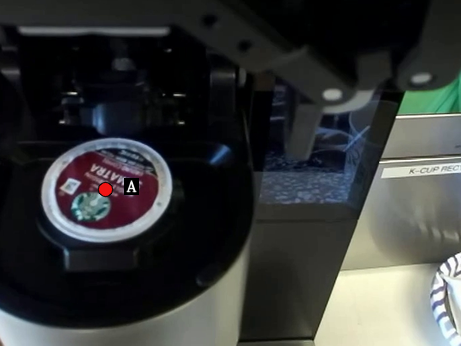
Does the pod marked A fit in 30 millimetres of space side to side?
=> No
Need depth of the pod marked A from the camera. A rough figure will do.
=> About 194 millimetres
